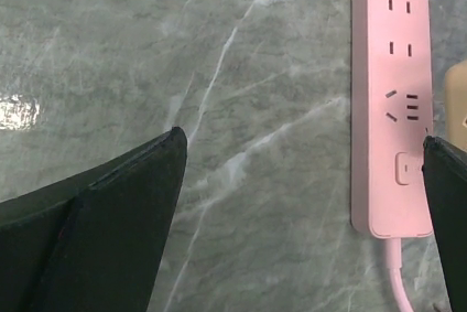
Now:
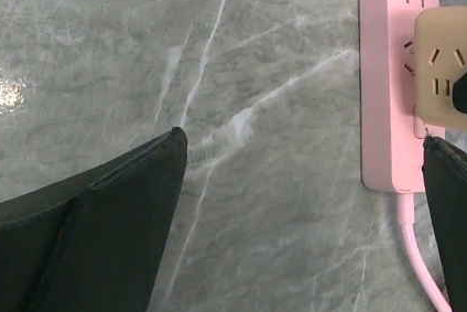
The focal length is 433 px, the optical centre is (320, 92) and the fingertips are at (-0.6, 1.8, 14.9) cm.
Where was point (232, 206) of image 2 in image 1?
[223, 246]
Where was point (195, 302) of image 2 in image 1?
out of view
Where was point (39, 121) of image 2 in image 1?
[49, 164]
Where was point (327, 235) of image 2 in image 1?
[313, 275]
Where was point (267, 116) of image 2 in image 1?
[259, 160]
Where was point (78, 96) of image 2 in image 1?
[86, 141]
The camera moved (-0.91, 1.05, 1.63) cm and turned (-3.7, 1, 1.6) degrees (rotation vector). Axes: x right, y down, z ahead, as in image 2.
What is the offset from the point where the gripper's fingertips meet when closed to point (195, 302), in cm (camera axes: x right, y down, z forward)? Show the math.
Match in image 1: out of view, so can't triangulate
Estimated depth ≈ 18.3 cm
Right of the camera = (x − centre x) × depth / focal length = (195 − 320) × 18.3 / 433 = -5.3 cm
Down from the camera = (y − centre y) × depth / focal length = (302 − 92) × 18.3 / 433 = 8.9 cm
From the fingertips = (right, down, depth) − fingertips = (-5.3, 8.9, 18.3) − (-0.6, 1.8, 14.9) = (-4.7, 7.1, 3.4) cm
Would the fingertips close on that exact spot? no
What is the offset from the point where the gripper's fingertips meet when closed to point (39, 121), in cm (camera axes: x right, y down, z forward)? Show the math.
Match in image 1: (49, 164)
Lens distortion: small
Corrected for the turn = (49, 164) rotated by (3.7, -1, -1.6) degrees = (43, 144)
Disparity in y = 144 − 121 = 23 px
Pixels from centre = 144 − 92 = 52 px
Depth = (focal length × move down − pixels from centre × move ahead) / disparity = (433 × 1.05 − 52 × 1.63) / 23 = (454.65 − 84.76) / 23 = 369.89 / 23 = 16.1 cm
Right of the camera ≈ -10.6 cm
Down from the camera ≈ 1.1 cm
From the fingertips = (right, down, depth) − fingertips = (-10.6, 1.1, 16.1) − (-0.6, 1.8, 14.9) = (-10.0, -0.7, 1.2) cm
Would the fingertips close on that exact spot? no
